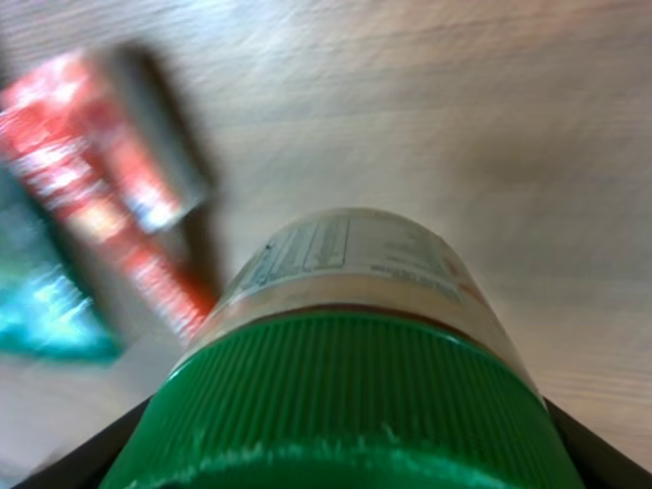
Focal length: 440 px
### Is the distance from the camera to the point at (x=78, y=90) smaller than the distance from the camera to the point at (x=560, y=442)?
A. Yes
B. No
B

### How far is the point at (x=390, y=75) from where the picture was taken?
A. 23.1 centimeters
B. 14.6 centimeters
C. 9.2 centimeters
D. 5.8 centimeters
B

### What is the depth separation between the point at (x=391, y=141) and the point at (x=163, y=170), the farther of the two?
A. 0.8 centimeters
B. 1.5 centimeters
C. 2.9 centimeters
C

